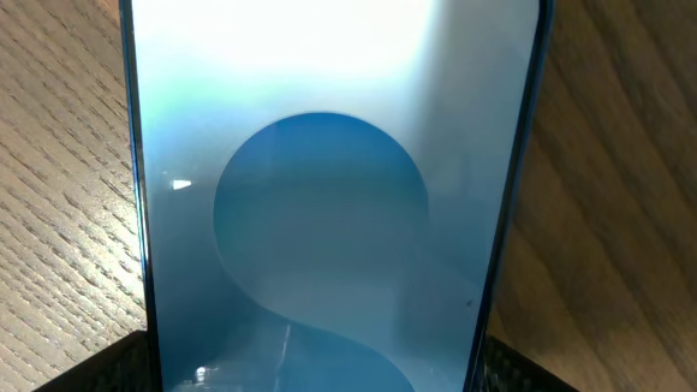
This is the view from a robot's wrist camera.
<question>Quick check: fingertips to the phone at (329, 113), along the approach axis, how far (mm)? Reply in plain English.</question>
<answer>It's 5 mm.</answer>
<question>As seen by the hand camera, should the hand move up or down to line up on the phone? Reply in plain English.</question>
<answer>Up.</answer>
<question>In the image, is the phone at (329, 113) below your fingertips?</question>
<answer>No.</answer>
